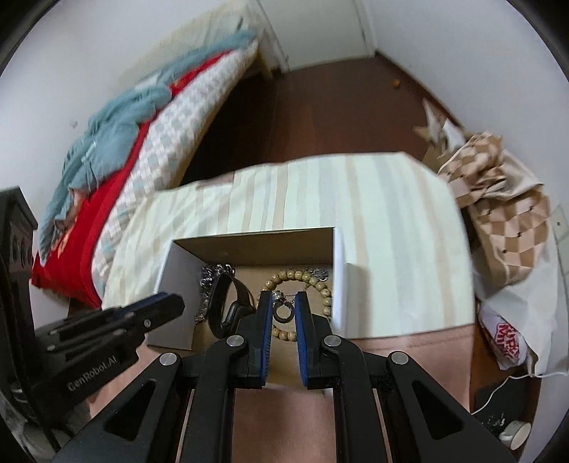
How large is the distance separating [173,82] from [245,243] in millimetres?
1780

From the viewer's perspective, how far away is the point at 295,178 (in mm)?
295

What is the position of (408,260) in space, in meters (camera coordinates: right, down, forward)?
(0.126, 0.019, 0.195)

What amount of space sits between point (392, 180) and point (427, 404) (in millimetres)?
247

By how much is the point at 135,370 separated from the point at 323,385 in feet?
1.093

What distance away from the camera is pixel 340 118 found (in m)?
1.040

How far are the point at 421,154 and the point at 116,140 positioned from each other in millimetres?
1195

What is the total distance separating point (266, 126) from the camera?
1221 millimetres

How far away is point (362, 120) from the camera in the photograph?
982 mm

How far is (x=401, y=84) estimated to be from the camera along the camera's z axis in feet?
3.466

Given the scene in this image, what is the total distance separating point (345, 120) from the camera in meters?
1.023

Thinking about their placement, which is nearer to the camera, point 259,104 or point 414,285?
point 414,285

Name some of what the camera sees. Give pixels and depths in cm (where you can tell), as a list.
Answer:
- black band (230,306)
- small dark ring (283,314)
- box (340,285): 14.1 cm
- plastic bag (505,338)

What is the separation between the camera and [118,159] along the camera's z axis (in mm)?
495

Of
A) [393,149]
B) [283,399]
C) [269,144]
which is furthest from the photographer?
[269,144]

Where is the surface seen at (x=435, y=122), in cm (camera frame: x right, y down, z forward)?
(50.2, -39.3, 51.3)

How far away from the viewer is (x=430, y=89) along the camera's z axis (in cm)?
81.0

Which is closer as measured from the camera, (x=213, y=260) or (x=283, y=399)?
(x=283, y=399)
